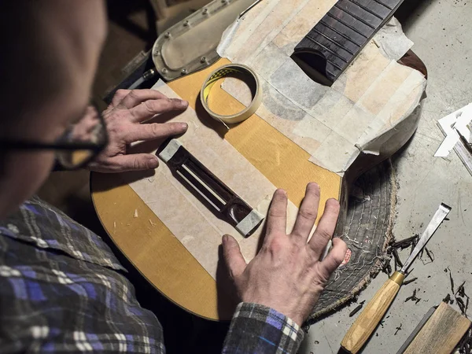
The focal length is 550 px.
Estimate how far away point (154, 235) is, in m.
0.74
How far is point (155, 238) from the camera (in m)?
0.74
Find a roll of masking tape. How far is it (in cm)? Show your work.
Location: (245, 78)
Opposite edges: (214, 119), (248, 68)
Apparent span = √((248 − 214)² + (119 − 68)²) = 61 px
Real span ≈ 8.4 cm
Distance from the camera = focal length × real span ÷ apparent span = 550 × 8.4 ÷ 61 = 75.7 cm
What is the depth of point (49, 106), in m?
0.43
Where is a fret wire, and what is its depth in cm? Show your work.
Location: (347, 25)
Opposite edges: (327, 12), (368, 38)
Apparent span = √((368 − 327)² + (38 − 12)²) = 49 px
Real span ≈ 6.3 cm
Distance from the camera = focal length × real span ÷ apparent span = 550 × 6.3 ÷ 49 = 70.7 cm
